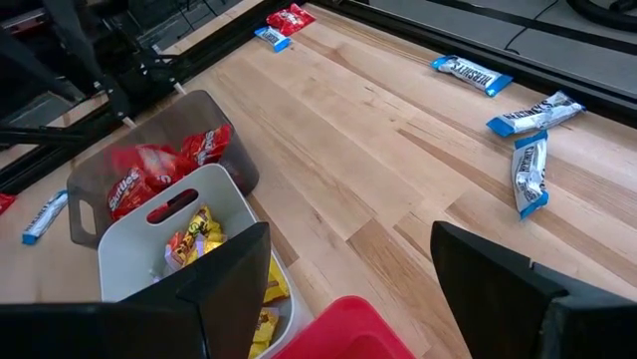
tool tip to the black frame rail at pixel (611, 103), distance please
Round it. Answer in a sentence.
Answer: The separation between the fingertips and the black frame rail at pixel (611, 103) measures 0.34 m.
